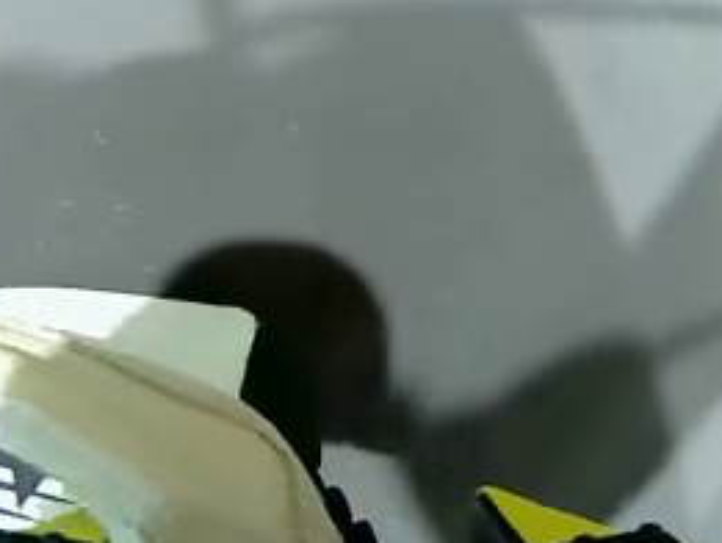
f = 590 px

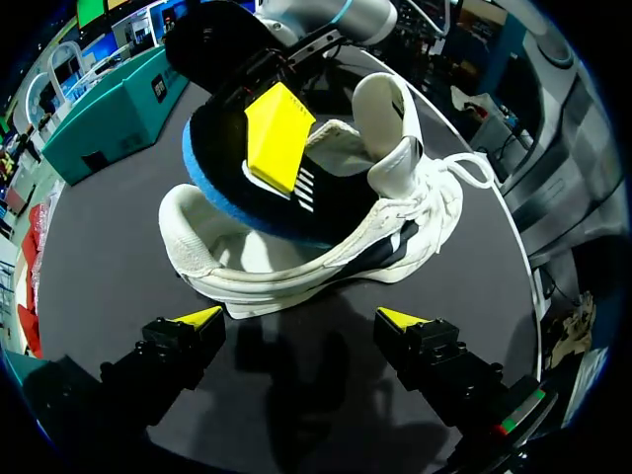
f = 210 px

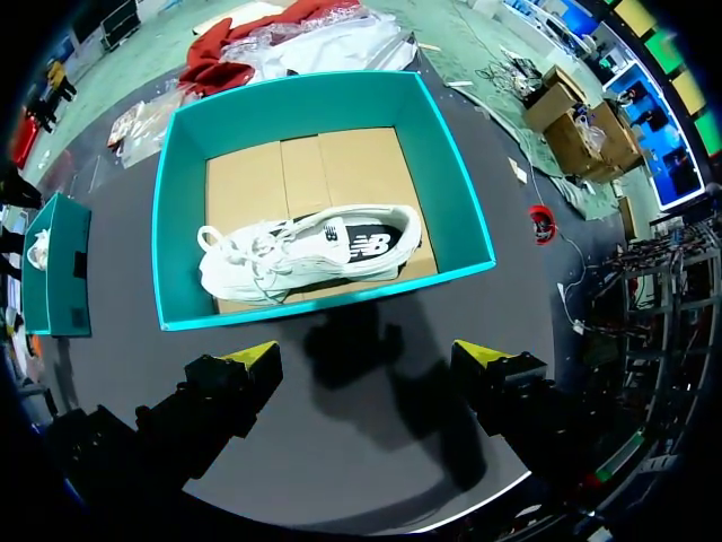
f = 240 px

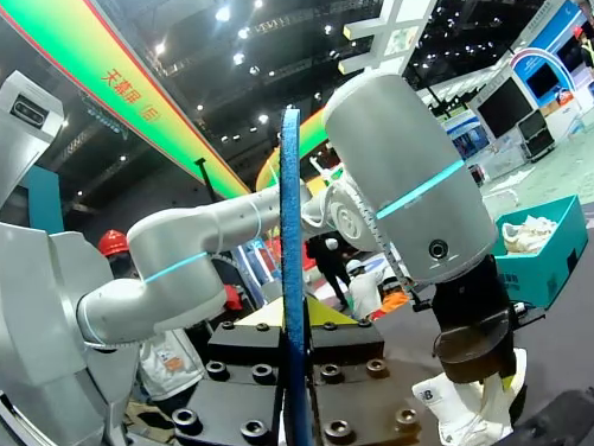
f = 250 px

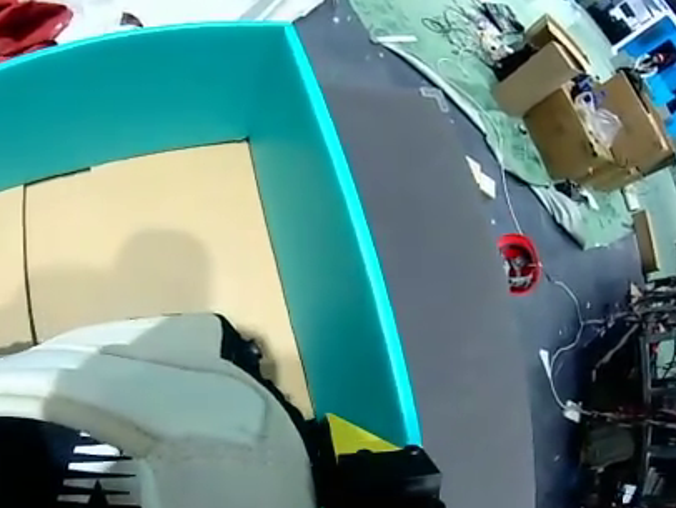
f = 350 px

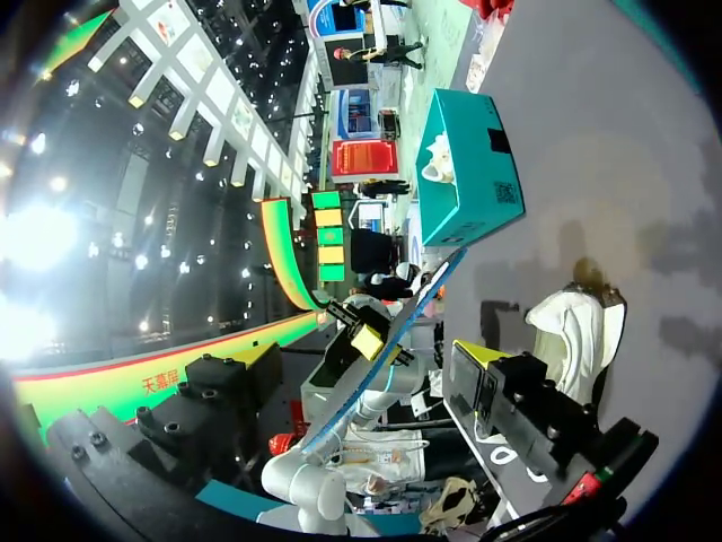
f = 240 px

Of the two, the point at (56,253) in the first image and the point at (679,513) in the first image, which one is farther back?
point at (679,513) in the first image

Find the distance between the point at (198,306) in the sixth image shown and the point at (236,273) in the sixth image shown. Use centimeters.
169.5

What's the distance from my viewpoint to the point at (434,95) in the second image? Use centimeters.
202.4

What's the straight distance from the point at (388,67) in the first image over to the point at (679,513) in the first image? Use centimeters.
20.6

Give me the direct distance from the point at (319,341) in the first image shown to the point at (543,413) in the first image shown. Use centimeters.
7.9

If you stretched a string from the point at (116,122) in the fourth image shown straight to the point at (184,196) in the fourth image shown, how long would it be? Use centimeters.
344.0

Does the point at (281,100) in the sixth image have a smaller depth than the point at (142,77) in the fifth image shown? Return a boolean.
False

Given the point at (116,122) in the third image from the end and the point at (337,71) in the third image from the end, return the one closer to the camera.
point at (116,122) in the third image from the end

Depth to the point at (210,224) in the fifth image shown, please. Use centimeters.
27.1

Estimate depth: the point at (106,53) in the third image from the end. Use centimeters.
284.5

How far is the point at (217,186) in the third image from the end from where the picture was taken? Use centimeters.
801.5

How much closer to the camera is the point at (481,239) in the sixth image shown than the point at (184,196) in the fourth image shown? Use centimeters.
684.4

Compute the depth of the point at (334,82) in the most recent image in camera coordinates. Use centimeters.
605.7

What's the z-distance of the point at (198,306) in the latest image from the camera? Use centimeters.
517.0

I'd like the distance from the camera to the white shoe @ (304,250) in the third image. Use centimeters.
25.0

